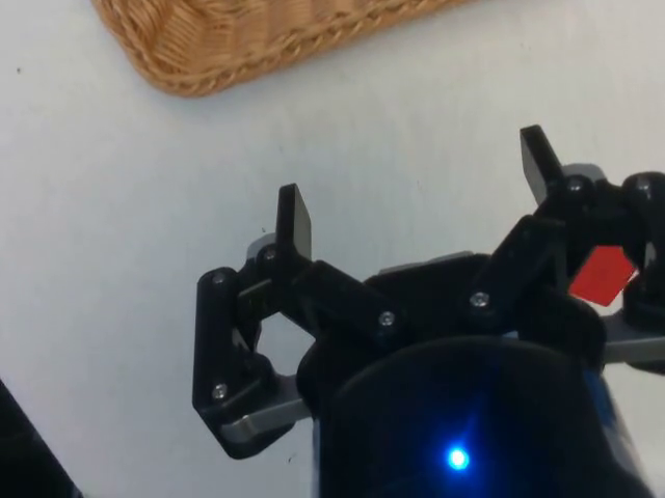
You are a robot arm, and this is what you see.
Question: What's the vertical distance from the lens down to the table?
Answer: 43.7 centimeters.

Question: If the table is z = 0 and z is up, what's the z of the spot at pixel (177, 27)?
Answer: 2.7 centimeters.

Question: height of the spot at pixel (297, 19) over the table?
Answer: 4.1 centimeters.

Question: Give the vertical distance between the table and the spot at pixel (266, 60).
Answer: 5.9 centimeters.

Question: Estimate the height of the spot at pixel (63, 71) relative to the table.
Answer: 0.0 centimeters.

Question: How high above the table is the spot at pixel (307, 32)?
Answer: 5.9 centimeters.

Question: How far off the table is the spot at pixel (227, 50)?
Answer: 3.7 centimeters.

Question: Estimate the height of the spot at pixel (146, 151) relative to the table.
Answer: 0.0 centimeters.

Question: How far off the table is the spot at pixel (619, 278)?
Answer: 5.0 centimeters.

